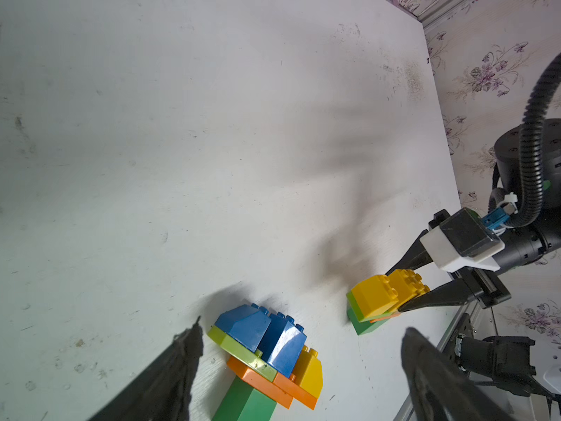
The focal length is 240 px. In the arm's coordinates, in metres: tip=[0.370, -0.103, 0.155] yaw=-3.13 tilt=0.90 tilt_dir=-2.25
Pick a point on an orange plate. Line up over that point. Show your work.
Orange plate: at (383, 316)
Where the gripper would land: (197, 293)
Error right in the image ≈ 0.209 m
Error up in the image ≈ -0.039 m
Image right, in the arm's axes = (cos(yaw), sin(yaw)) = (cos(-3.13), sin(-3.13)) = (-1.000, -0.012)
Image up, in the arm's axes = (-sin(yaw), cos(yaw)) = (0.012, -1.000)
Move = error right · image right + error up · image up = 0.209 · (-1.000, -0.012) + (-0.039) · (0.012, -1.000) = (-0.209, 0.036) m
Goal = tip + move = (0.370, -0.103) + (-0.209, 0.036) = (0.161, -0.067) m
Distance to move = √((-0.209)² + 0.036²) = 0.212 m
Lined up already (within 0.02 m)? 0.212 ≥ 0.02, so no
